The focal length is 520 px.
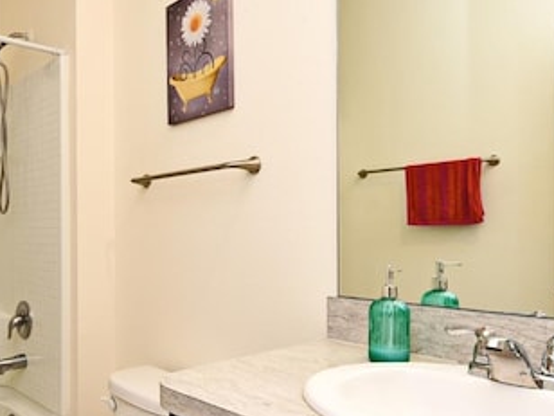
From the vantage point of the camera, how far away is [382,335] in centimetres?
104

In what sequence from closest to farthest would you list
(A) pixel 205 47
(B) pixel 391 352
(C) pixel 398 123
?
(B) pixel 391 352, (C) pixel 398 123, (A) pixel 205 47

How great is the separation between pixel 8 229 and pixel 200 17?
1.28 m

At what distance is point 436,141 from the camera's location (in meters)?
1.16

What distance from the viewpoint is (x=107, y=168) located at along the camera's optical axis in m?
1.85

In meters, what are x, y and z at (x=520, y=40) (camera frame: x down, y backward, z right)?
(-0.30, -1.08, 0.43)

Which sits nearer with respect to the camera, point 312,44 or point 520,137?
point 520,137

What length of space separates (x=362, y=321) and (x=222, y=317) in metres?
0.45

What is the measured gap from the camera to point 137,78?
1.79 metres

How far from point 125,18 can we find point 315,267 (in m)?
1.19

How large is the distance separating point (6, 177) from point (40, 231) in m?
0.42

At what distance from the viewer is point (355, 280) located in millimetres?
1224

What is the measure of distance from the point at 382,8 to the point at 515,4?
27 centimetres

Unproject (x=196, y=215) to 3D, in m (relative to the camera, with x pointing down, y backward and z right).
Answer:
(0.02, -1.56, -0.25)

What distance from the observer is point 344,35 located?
127 centimetres

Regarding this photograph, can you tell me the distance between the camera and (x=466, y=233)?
3.65ft

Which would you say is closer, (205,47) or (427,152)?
(427,152)

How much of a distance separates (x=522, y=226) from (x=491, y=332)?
202 mm

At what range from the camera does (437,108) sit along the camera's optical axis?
1.16m

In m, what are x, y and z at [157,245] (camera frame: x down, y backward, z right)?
(0.13, -1.69, -0.40)

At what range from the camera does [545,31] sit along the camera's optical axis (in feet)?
3.45

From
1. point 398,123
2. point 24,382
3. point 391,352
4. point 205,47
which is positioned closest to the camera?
point 391,352

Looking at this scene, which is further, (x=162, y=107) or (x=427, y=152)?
(x=162, y=107)
